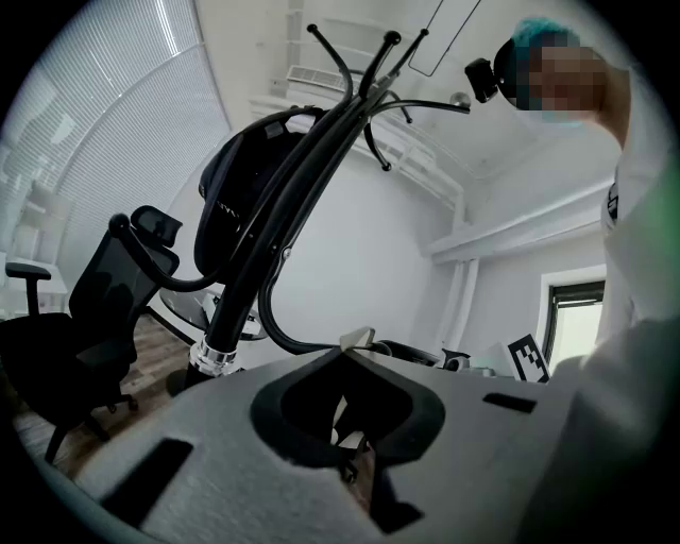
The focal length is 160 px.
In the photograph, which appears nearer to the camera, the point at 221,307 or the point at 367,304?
the point at 221,307

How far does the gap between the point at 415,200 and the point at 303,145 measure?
2.15 metres

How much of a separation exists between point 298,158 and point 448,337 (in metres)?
1.73

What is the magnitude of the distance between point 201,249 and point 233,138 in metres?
0.13

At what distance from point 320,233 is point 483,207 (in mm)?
1909

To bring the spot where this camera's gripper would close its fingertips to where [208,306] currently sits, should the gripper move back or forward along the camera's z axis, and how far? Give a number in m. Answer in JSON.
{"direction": "forward", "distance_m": 0.608}

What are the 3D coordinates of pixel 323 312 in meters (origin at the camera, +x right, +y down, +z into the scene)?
(-0.164, 0.410, 1.520)

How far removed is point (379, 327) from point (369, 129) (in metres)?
1.64

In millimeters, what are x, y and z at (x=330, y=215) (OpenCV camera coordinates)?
(-103, -601, 1677)

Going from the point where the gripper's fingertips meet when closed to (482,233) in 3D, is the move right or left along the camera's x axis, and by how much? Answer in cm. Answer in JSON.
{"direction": "right", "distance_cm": 113.6}

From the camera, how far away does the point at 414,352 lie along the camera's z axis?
512 mm

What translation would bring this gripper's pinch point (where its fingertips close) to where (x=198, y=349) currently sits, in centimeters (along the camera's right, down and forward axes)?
(-14.3, 2.1, 0.4)

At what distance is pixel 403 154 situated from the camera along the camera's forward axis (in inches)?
56.17

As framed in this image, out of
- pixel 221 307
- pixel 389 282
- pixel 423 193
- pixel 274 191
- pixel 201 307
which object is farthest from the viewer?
pixel 423 193

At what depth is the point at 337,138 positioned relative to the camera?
16.6 centimetres

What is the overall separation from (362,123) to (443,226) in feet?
7.24

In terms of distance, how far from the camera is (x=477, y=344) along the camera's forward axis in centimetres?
111.8

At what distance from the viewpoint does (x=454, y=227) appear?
1.41m

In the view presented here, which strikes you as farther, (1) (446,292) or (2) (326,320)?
(1) (446,292)

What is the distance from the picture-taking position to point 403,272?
5.606 ft

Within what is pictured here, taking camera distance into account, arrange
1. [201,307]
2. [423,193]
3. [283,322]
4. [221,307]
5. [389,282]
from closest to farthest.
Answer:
[221,307] < [201,307] < [283,322] < [389,282] < [423,193]

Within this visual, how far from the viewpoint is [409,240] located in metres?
1.78

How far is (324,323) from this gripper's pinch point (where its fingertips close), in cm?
148.0

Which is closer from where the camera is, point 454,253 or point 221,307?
point 221,307

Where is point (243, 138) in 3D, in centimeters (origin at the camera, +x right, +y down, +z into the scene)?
(-10.0, -13.7, 12.3)

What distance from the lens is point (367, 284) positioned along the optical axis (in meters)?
1.62

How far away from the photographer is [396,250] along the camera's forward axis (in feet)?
5.69
